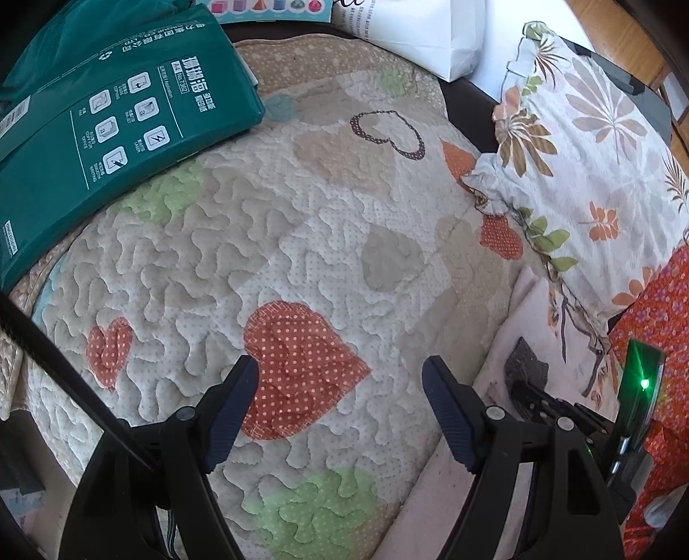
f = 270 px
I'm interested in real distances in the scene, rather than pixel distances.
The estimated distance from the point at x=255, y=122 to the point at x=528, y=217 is 37.1cm.
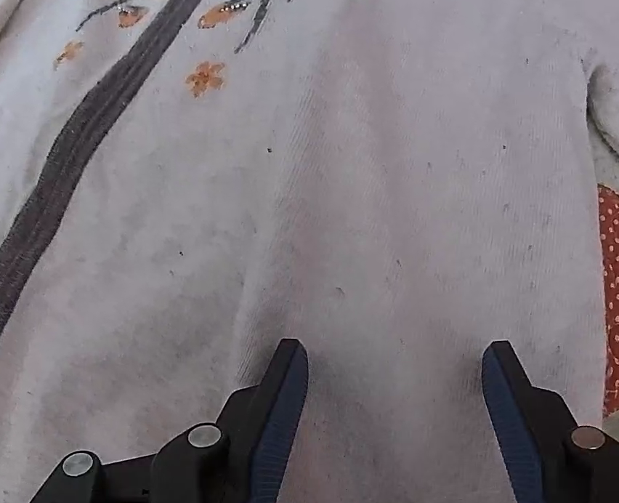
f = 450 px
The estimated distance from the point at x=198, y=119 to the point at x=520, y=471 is 15.6cm.
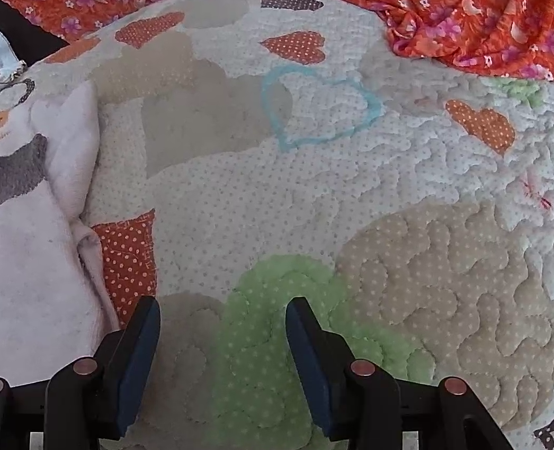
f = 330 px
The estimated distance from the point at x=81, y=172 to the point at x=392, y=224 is 18.3cm.
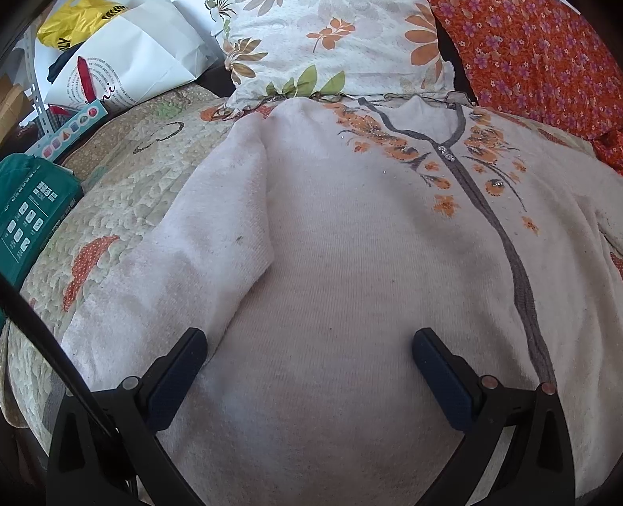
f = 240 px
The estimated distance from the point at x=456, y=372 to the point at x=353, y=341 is 4.9cm.
